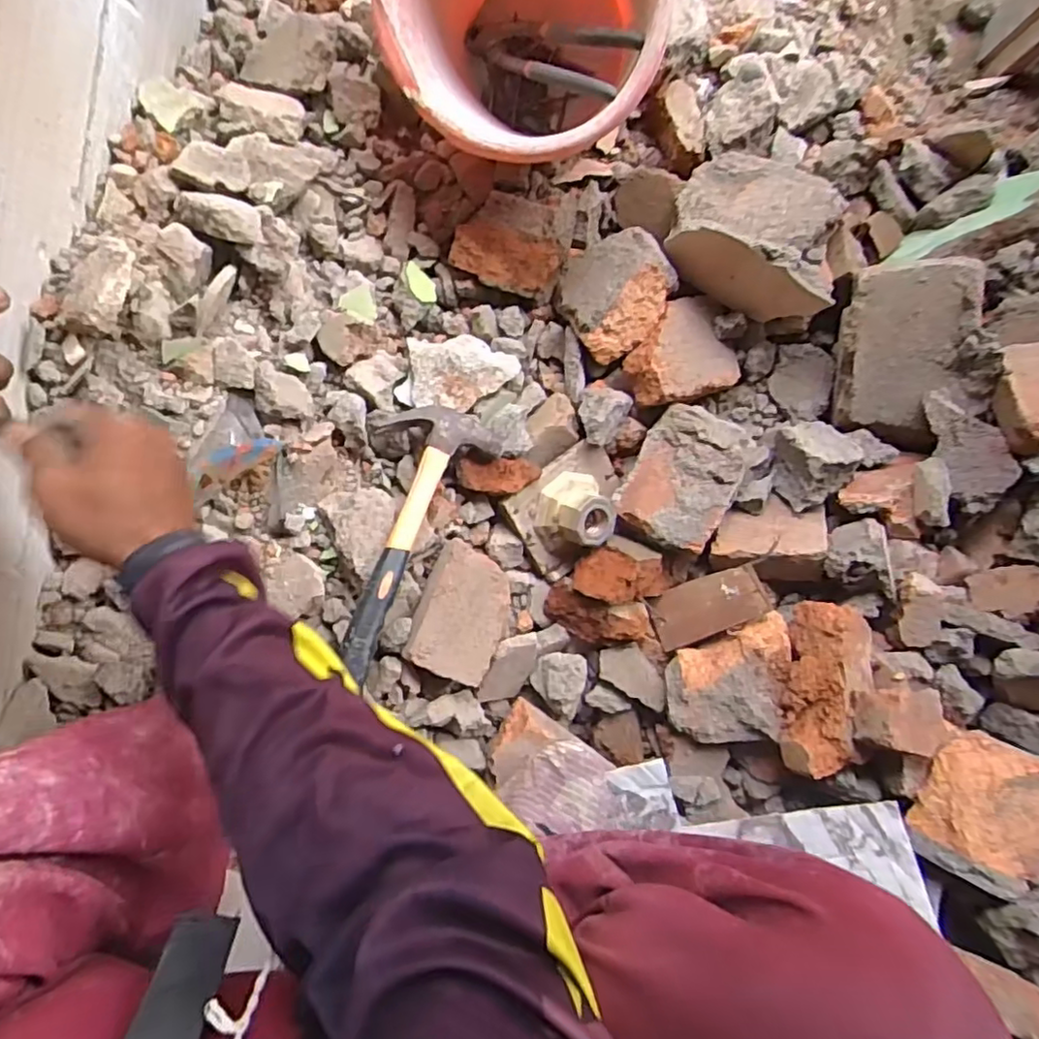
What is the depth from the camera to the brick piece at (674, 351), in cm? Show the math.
Edges: (633, 397), (736, 355)
Physical size across the line of sight ≈ 12.0 cm
Size in pixels = √((736 − 633)² + (397 − 355)²) = 111 px
Focal length ≈ 640 px
Distance from the camera = focal length × physical size / size in pixels = 640 × 12.0 / 111 = 69.2 cm
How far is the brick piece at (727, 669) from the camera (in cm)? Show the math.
Edges: (772, 610), (772, 741)
Physical size across the line of sight ≈ 13.4 cm
Size in pixels = 741 − 610 = 131 px
Distance from the camera = focal length × physical size / size in pixels = 640 × 13.4 / 131 = 65.5 cm
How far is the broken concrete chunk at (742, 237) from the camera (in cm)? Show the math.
Edges: (665, 237), (828, 237)
Physical size across the line of sight ≈ 16.4 cm
Size in pixels = 828 − 665 = 163 px
Distance from the camera = focal length × physical size / size in pixels = 640 × 16.4 / 163 = 64.4 cm
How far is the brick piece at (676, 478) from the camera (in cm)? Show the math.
Edges: (715, 415), (650, 543)
Physical size across the line of sight ≈ 15.0 cm
Size in pixels = √((715 − 650)² + (543 − 415)²) = 144 px
Distance from the camera = focal length × physical size / size in pixels = 640 × 15.0 / 144 = 66.7 cm
